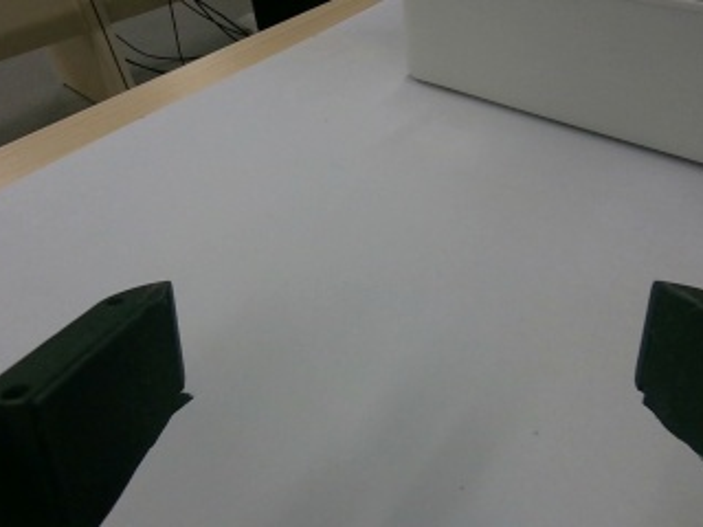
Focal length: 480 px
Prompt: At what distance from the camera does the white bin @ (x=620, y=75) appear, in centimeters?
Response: 29.7 cm

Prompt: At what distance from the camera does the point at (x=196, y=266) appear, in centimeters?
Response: 26.9 cm

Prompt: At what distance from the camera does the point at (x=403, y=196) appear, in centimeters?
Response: 30.3 cm

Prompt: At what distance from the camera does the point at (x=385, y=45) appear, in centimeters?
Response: 46.5 cm

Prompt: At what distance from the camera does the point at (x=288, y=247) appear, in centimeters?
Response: 27.6 cm

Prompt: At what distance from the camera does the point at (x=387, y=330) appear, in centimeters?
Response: 23.3 cm

